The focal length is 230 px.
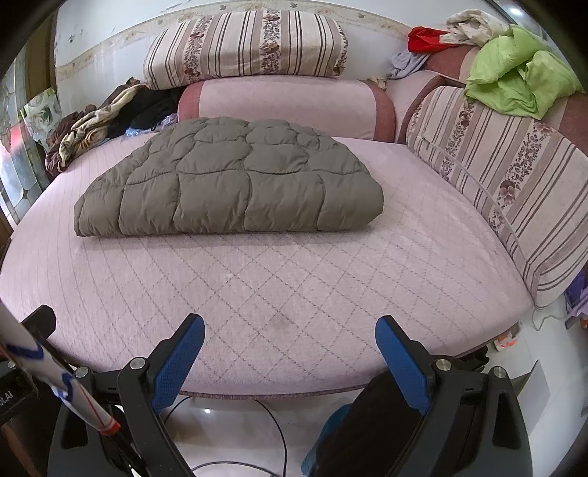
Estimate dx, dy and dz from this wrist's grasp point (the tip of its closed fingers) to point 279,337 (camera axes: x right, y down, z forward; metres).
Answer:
(-0.014, 0.054, 0.107)

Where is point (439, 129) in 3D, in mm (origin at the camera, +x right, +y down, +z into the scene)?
(492, -412, 548)

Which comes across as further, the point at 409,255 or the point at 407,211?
the point at 407,211

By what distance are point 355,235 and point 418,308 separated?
0.152 metres

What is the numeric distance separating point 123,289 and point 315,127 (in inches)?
29.34

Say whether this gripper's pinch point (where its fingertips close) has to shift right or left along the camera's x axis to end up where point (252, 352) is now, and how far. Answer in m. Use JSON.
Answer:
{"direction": "left", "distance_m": 0.042}

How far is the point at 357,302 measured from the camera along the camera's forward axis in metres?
0.270

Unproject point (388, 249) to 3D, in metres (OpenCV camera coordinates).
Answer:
(0.154, -0.007, 0.334)

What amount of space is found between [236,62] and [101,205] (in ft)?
2.249

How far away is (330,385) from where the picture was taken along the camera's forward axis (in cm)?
23.4

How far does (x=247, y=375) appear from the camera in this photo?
0.213m

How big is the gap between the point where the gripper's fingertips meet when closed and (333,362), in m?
0.138

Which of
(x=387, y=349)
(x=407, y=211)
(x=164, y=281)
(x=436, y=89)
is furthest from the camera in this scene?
(x=436, y=89)

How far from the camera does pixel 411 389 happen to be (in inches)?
2.65

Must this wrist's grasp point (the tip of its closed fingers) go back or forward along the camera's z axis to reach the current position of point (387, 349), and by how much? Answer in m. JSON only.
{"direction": "back", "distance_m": 0.034}

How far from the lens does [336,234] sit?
0.350m

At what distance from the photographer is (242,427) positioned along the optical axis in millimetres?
461

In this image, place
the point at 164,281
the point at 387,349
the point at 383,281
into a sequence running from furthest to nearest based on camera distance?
the point at 383,281 → the point at 164,281 → the point at 387,349

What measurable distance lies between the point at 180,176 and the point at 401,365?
324 millimetres

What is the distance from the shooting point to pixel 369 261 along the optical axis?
1.035 ft

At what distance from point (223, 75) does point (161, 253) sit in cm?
72.8

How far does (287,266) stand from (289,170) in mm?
138

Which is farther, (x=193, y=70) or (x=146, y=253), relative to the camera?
(x=193, y=70)

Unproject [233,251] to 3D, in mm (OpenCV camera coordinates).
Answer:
(-78, -3, 305)

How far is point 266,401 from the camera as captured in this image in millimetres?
516

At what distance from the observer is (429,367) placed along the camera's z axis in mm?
67

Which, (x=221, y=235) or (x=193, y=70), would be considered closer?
(x=221, y=235)
